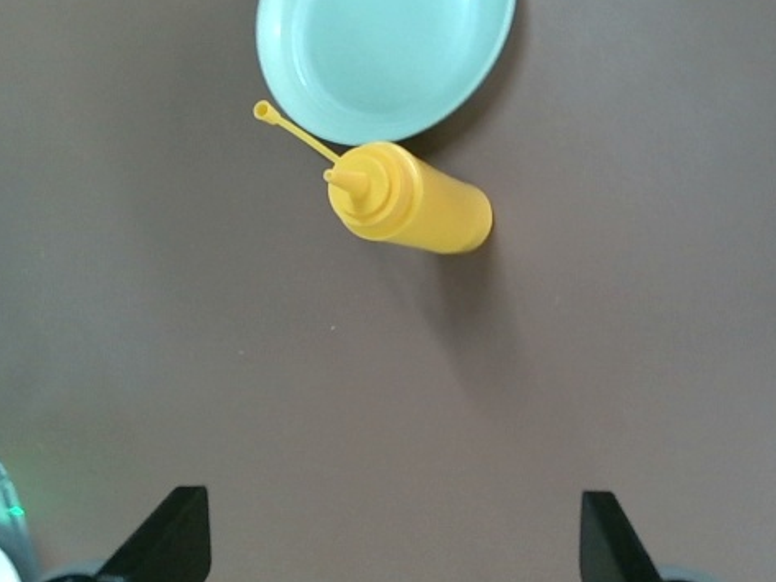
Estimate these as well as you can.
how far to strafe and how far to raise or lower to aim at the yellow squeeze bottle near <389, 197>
Left by 1.2 cm, then up by 7.9 cm

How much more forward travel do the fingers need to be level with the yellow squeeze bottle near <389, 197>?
13.8 cm

